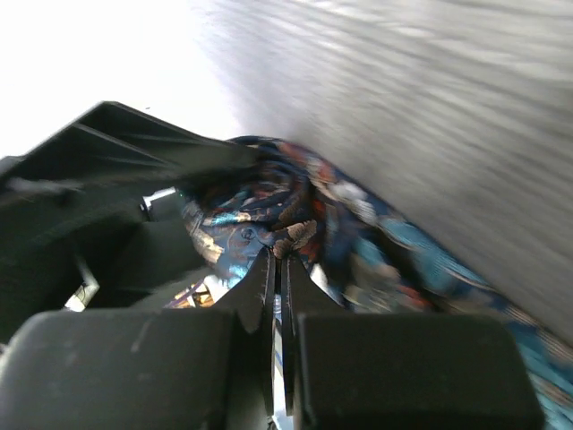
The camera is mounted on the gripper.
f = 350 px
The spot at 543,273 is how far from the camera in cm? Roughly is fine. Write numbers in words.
Eight centimetres.
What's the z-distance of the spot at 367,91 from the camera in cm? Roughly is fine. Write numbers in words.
Eleven centimetres.
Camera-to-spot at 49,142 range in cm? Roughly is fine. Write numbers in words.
Fourteen centimetres.
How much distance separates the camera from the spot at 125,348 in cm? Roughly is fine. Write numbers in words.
Three centimetres.
